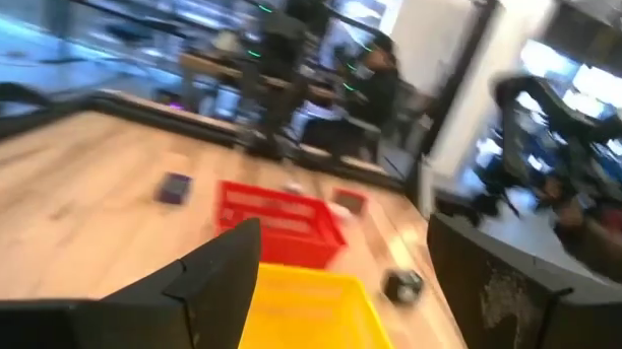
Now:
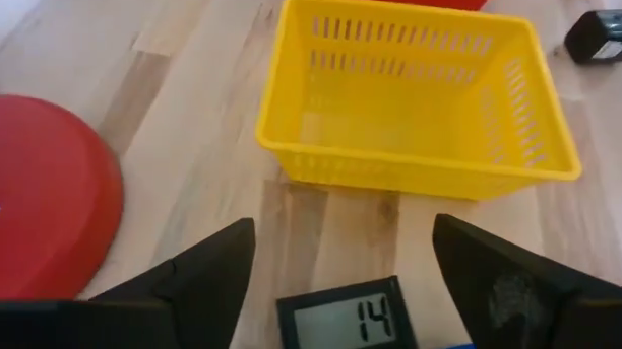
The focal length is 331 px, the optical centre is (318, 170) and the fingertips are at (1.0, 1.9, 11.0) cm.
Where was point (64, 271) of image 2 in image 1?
out of view
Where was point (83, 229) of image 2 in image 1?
out of view
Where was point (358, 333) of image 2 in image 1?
out of view
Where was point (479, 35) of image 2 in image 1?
[332, 287]
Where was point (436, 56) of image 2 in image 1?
[307, 301]
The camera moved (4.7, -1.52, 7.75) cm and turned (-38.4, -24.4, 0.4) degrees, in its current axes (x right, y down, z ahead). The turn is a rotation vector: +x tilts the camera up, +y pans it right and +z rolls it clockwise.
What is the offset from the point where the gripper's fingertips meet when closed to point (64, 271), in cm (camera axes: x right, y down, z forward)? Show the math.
Match in image 1: out of view, so can't triangulate
Depth ~ 15.3 cm
Right of the camera ~ -11.9 cm
Down from the camera ~ 4.8 cm
Offset = (right, down, depth) - fingertips = (-11.9, 4.8, 15.3) - (1.0, 1.9, 11.0) = (-12.9, 2.9, 4.3) cm
If I closed now, would that point be between the fingertips? no
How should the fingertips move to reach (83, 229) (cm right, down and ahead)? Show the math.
Match in image 1: out of view, so can't triangulate
Depth ~ 16.0 cm
Right of the camera = (x - centre x) * depth / focal length = (83 - 318) * 16.0 / 331 = -11.4 cm
Down from the camera = (y - centre y) * depth / focal length = (229 - 170) * 16.0 / 331 = 2.9 cm
Offset = (right, down, depth) - fingertips = (-11.4, 2.9, 16.0) - (1.0, 1.9, 11.0) = (-12.4, 1.0, 5.0) cm
If I closed now, would that point be between the fingertips? no
